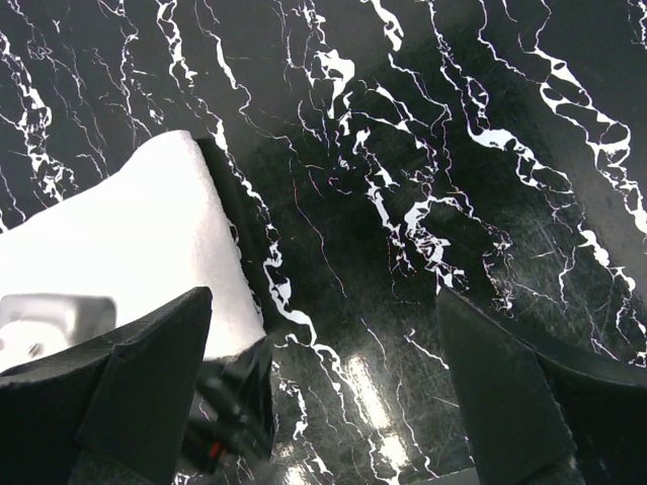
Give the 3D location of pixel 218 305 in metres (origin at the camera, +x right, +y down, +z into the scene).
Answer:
(-0.098, 0.059, 0.370)

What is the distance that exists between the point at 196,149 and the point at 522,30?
0.283 meters

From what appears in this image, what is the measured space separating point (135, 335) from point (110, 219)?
1.219 ft

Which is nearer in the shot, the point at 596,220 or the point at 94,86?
the point at 596,220

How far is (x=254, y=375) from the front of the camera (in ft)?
0.822

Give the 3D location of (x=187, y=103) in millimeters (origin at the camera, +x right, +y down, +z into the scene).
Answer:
(-132, -134, 385)

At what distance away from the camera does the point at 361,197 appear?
33.5 centimetres

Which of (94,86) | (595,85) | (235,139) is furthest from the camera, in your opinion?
(94,86)

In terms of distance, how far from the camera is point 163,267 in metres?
0.402

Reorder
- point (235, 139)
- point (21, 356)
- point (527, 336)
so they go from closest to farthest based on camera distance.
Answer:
point (527, 336) → point (21, 356) → point (235, 139)

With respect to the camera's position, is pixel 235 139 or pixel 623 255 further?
pixel 235 139

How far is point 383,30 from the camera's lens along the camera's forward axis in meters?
0.320

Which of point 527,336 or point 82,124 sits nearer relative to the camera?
point 527,336

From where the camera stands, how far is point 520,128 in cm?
29.2

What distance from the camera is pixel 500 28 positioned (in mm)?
292

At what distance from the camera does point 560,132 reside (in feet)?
0.929

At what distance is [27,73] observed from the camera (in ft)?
1.488

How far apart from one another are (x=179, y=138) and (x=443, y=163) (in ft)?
0.806

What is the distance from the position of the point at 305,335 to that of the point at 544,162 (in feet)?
0.790

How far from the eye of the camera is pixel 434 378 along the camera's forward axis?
325mm

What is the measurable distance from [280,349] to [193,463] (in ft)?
0.507

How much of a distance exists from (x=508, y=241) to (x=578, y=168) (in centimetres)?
7.0

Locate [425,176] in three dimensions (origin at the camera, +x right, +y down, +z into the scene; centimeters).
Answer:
(8.2, -5.3, 31.7)
